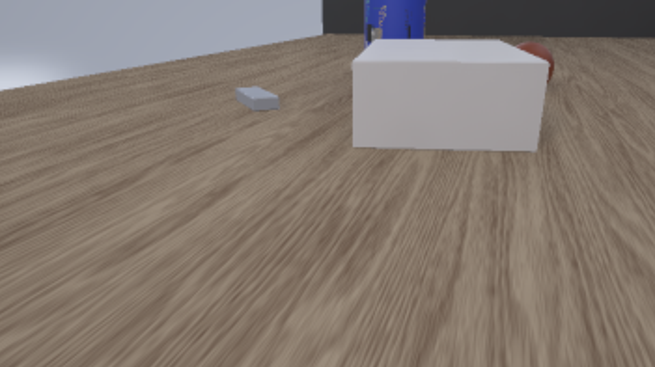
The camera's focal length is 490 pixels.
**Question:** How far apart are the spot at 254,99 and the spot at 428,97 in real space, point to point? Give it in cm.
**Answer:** 15 centimeters.

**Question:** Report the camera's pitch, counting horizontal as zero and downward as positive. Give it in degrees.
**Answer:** 20°.

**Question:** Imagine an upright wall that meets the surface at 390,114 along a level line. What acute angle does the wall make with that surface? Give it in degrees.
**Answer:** 0°.

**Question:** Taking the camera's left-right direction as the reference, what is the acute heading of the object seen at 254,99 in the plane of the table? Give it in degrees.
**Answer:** 66°.

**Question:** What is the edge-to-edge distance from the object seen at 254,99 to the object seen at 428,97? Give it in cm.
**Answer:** 7 centimeters.

